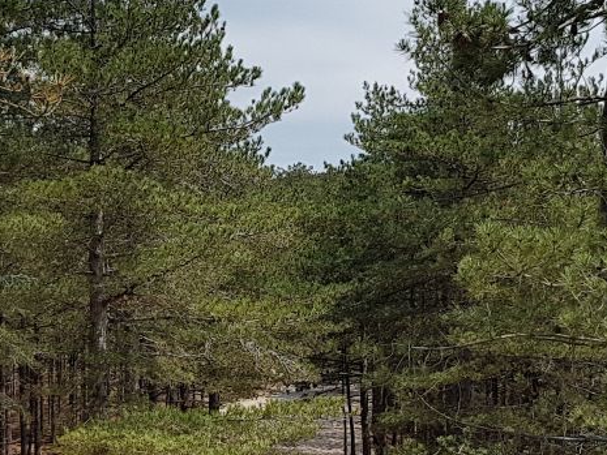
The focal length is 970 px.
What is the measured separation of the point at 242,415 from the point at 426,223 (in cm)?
827

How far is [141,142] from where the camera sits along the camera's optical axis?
55.0 feet

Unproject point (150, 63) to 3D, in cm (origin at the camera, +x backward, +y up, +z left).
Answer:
(-1625, 267, 256)

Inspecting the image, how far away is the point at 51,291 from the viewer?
17.0m

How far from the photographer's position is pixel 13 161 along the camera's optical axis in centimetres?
1702

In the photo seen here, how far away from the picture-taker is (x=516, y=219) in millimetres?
16684

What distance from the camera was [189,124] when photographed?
57.9ft

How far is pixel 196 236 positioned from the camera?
15.7 metres

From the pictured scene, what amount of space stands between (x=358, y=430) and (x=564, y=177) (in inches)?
1397

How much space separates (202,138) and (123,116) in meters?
1.46

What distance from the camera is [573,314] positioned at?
1003cm

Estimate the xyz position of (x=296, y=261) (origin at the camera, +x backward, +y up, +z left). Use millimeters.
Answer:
(-25902, -955, 220)

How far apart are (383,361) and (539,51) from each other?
12.1m

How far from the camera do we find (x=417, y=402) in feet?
61.4

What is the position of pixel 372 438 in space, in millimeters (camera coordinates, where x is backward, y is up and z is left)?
(-33584, -7452, -2381)

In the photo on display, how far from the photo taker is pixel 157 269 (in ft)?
52.7

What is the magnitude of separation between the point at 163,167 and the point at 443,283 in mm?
9579
